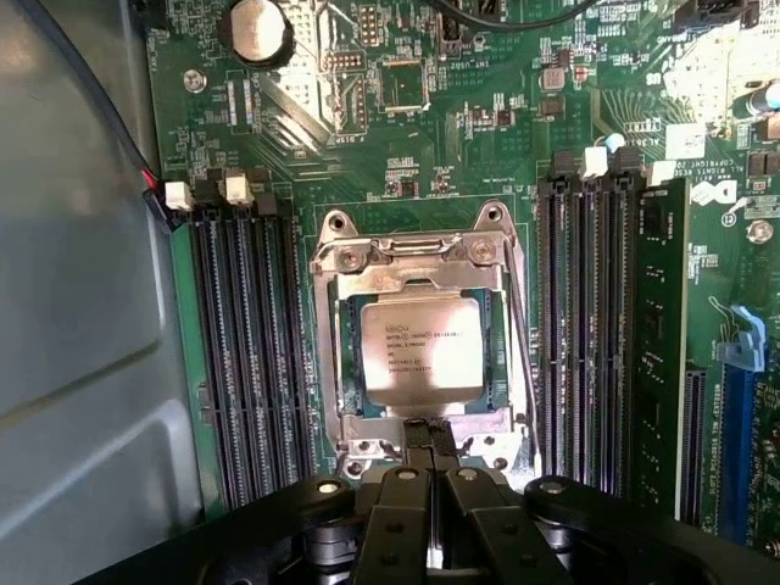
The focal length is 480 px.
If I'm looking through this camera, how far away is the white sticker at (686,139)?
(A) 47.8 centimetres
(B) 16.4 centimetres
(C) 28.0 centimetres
(B)
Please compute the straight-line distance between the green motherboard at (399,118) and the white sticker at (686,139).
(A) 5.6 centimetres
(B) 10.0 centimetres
(B)
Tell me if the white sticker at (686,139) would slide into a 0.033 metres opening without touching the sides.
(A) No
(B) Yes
(B)
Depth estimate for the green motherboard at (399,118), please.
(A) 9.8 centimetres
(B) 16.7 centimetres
(B)
